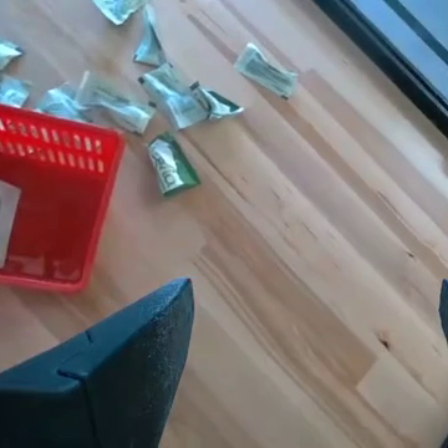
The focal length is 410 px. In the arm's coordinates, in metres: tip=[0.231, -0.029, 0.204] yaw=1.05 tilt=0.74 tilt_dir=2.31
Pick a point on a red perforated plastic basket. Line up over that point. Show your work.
Red perforated plastic basket: pixel (49, 154)
Spot straight below the gripper: (220, 340)
Offset right in the image ≈ -0.136 m
Offset up in the image ≈ 0.126 m
Image right, in the arm's axes = (cos(yaw), sin(yaw)) = (cos(1.05), sin(1.05)) = (0.498, 0.867)
Image up, in the arm's axes = (-sin(yaw), cos(yaw)) = (-0.867, 0.498)
Move = offset right × image right + offset up × image up = -0.136 × (0.498, 0.867) + 0.126 × (-0.867, 0.498) = (-0.177, -0.055) m
Goal = tip + move = (0.231, -0.029) + (-0.177, -0.055) = (0.054, -0.084) m
Length of the move = √((-0.177)² + (-0.055)²) = 0.185 m
Lined up before moving (within 0.02 m)? 0.185 ≥ 0.02, so no
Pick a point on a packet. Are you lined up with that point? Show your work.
Packet: pixel (279, 80)
Spot straight below the gripper: (220, 340)
Offset right in the image ≈ 0.043 m
Offset up in the image ≈ 0.250 m
Image right, in the arm's axes = (cos(yaw), sin(yaw)) = (cos(1.05), sin(1.05)) = (0.498, 0.867)
Image up, in the arm's axes = (-sin(yaw), cos(yaw)) = (-0.867, 0.498)
Move = offset right × image right + offset up × image up = 0.043 × (0.498, 0.867) + 0.250 × (-0.867, 0.498) = (-0.195, 0.162) m
Goal = tip + move = (0.231, -0.029) + (-0.195, 0.162) = (0.036, 0.133) m
Length of the move = √((-0.195)² + 0.162²) = 0.254 m
Lined up (within 0.02 m)? 0.254 ≥ 0.02, so no
